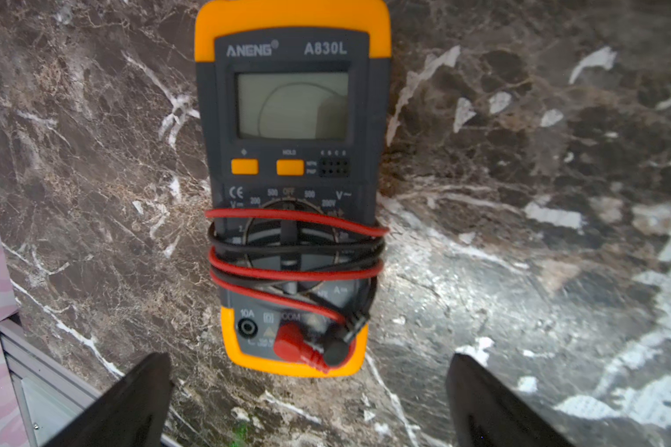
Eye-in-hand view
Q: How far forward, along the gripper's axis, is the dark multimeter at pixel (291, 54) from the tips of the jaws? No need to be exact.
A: 0.05 metres
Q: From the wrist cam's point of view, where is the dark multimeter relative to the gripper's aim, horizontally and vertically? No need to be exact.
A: 0.01 metres to the left, 0.08 metres up
